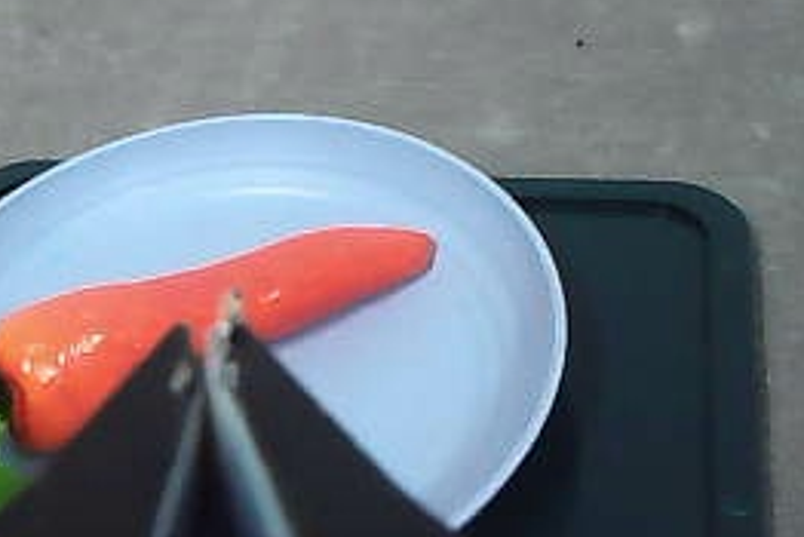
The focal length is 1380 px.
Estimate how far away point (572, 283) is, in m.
0.418
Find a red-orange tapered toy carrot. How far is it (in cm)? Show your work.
Position in the image: (197, 299)
Endpoints: (11, 390), (355, 228)
Apparent span = √((355 − 11)² + (390 − 228)²) = 380 px
Actual span ≈ 11.3 cm
Distance = focal length × actual span / apparent span = 1380 × 11.3 / 380 = 41.0 cm
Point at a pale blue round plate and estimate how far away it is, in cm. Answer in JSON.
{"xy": [489, 345], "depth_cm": 39.4}
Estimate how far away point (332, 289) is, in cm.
40.7
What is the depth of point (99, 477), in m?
0.097
